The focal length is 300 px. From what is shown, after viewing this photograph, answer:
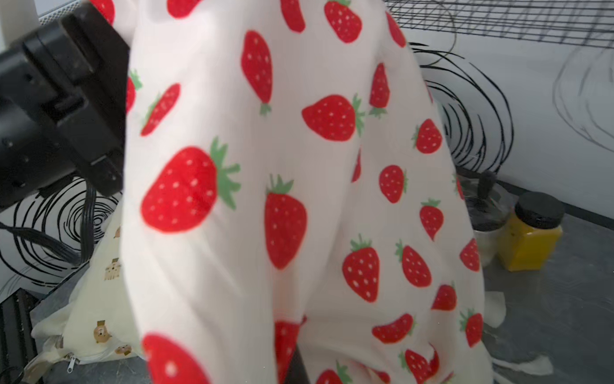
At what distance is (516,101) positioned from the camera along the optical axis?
499 mm

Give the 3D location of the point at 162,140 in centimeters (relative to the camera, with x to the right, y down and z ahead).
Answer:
(-3.2, -1.1, 6.2)

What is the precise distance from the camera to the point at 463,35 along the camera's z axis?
480 millimetres

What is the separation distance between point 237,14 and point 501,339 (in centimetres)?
47.2

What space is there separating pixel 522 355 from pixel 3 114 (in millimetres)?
519

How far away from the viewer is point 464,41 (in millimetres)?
487

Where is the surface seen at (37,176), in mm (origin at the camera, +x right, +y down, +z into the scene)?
(-129, -6, 125)

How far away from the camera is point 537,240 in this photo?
1.342ft

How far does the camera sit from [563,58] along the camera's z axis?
42.8cm

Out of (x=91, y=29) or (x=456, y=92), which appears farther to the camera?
(x=456, y=92)

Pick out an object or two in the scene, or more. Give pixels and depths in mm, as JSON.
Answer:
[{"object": "yellow jar", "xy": [531, 238], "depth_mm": 407}]

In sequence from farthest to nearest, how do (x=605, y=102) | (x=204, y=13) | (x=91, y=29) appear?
(x=605, y=102) → (x=91, y=29) → (x=204, y=13)

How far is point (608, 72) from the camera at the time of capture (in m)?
0.413

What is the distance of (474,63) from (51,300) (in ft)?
2.815

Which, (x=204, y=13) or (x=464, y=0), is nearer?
(x=204, y=13)

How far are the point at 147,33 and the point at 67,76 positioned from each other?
5.3 cm

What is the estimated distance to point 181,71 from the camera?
0.067 meters

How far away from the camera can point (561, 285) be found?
1.467 feet
